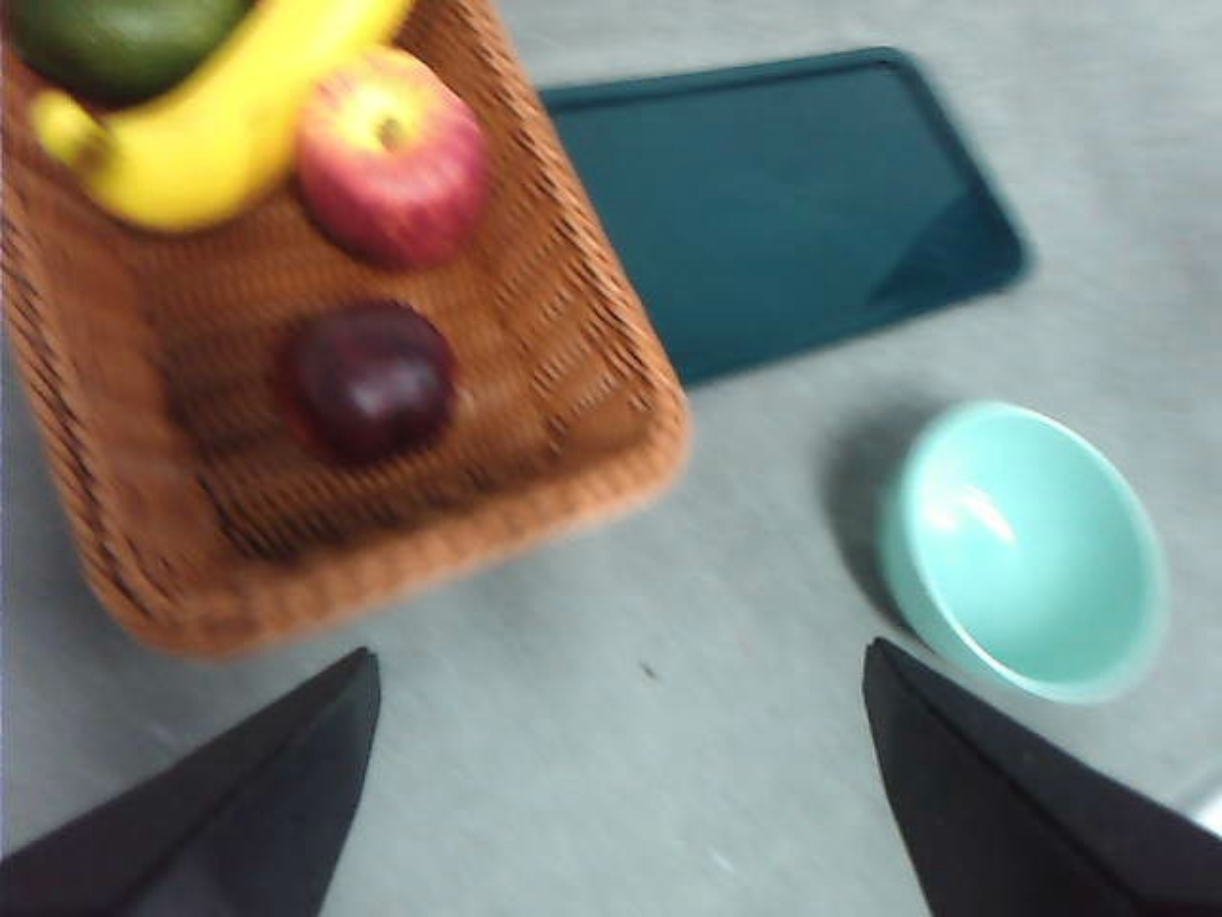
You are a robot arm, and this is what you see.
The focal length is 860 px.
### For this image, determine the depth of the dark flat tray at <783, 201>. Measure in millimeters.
Depth: 450 millimeters.

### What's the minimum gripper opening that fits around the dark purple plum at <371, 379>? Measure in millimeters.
About 53 millimeters.

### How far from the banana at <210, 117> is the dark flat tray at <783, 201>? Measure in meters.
Roughly 0.269 meters in a straight line.

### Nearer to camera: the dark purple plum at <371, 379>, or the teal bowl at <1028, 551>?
The dark purple plum sits closer.

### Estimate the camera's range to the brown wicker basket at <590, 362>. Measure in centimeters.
33.8 centimeters, roughly.

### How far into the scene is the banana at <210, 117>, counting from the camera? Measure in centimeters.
Estimated at 31.0 centimeters.

